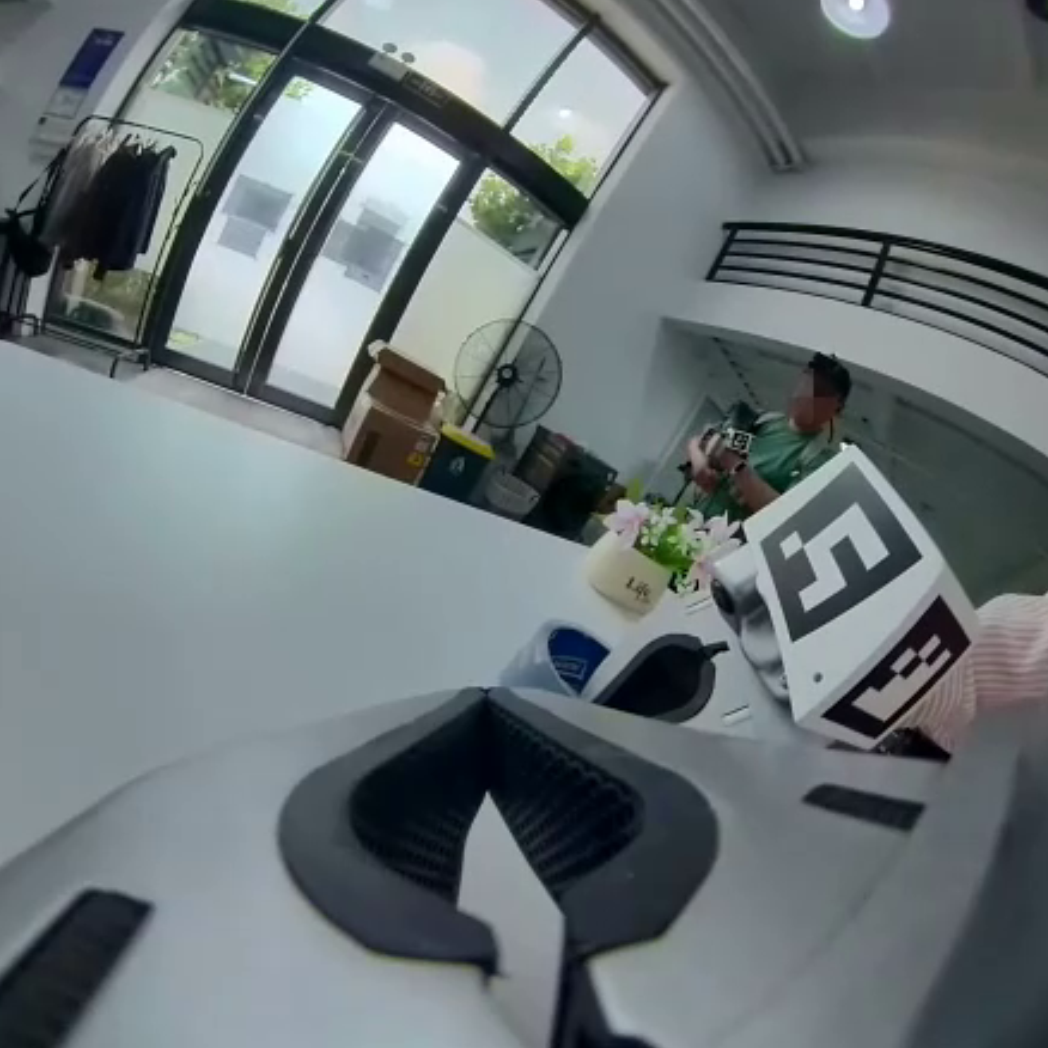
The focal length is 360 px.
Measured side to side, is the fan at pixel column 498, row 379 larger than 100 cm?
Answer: no
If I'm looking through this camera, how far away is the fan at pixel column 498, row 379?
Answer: 247 cm
